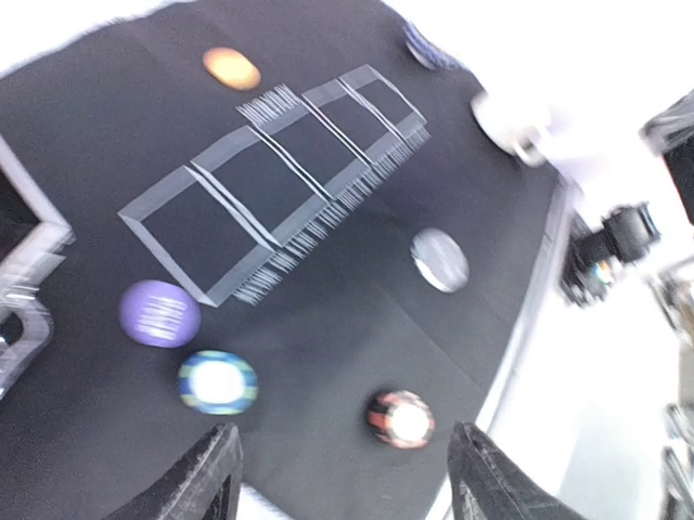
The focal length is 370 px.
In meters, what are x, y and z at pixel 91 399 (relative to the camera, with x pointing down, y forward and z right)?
(0.097, 0.196, -0.170)

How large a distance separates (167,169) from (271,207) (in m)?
0.10

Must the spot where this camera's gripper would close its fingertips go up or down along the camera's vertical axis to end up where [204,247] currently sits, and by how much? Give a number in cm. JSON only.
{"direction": "up", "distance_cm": 5.8}

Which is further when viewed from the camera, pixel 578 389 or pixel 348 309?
pixel 578 389

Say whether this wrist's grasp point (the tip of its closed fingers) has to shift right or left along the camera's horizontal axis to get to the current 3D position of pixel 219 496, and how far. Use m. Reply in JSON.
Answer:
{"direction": "left", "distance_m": 0.032}

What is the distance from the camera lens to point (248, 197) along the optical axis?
1.020 feet

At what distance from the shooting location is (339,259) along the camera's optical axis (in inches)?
12.84

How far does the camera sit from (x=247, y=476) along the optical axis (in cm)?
22.2

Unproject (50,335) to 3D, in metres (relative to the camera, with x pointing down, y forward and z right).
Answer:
(0.055, 0.197, -0.204)

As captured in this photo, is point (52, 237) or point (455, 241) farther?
point (455, 241)

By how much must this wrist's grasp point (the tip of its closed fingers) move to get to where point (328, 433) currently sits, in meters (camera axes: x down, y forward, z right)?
(0.084, 0.165, -0.013)

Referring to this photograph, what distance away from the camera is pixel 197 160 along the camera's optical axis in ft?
0.99

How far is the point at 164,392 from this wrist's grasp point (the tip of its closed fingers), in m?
0.18

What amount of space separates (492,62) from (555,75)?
124mm

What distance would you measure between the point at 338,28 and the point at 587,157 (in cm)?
52.6

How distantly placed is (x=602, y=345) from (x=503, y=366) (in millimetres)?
261

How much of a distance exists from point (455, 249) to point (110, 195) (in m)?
0.34

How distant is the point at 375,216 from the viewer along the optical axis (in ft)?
1.20

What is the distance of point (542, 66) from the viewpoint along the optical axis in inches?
21.70

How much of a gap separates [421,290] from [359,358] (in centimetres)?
9.7

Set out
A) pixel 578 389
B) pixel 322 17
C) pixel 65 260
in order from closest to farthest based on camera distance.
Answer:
pixel 65 260 < pixel 578 389 < pixel 322 17

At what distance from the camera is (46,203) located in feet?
0.67

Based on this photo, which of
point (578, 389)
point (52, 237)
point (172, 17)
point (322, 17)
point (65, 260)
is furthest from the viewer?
point (322, 17)

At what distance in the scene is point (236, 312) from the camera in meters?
0.27

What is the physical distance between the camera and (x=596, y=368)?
44.3cm

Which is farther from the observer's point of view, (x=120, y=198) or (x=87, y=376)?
(x=120, y=198)

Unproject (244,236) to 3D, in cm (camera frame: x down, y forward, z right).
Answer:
(-1.6, 29.6, -8.2)
